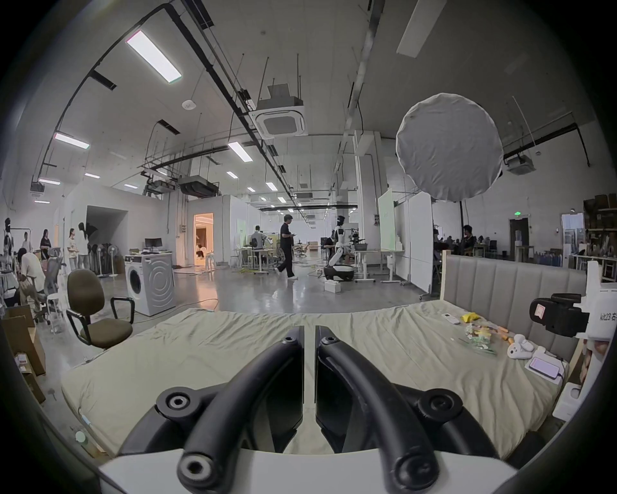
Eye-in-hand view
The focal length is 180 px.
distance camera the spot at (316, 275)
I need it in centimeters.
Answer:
516.6 cm.
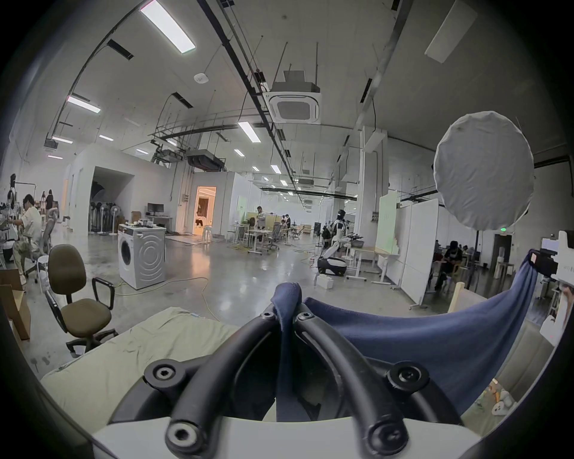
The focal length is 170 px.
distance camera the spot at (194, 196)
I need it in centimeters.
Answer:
675.4 cm.
